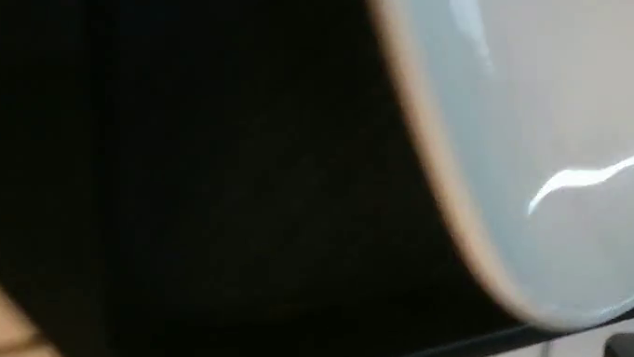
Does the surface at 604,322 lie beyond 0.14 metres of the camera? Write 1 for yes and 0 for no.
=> 1
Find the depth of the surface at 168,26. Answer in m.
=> 0.110
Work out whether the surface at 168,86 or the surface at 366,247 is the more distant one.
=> surface at 366,247
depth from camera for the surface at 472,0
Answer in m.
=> 0.133
